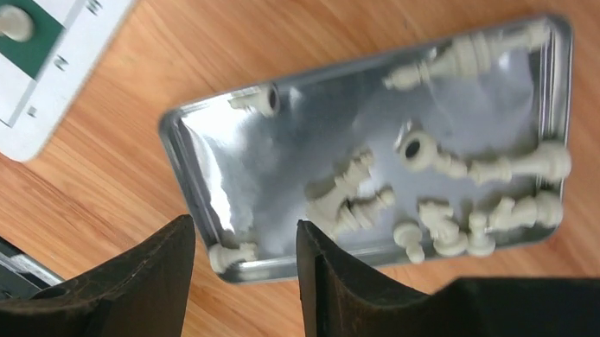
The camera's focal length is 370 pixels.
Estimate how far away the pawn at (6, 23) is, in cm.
19.1
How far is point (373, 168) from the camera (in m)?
0.201
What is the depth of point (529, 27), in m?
0.152
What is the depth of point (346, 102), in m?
0.187
